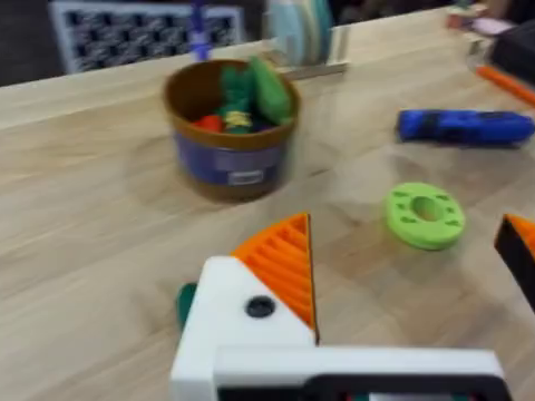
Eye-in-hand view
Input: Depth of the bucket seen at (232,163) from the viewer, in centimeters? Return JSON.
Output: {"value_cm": 38.9}
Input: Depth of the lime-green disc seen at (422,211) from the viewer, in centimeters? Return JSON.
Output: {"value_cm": 47.0}
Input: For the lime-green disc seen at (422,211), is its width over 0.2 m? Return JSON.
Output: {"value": false}
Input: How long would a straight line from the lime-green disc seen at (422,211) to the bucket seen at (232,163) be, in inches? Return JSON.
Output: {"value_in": 8.9}
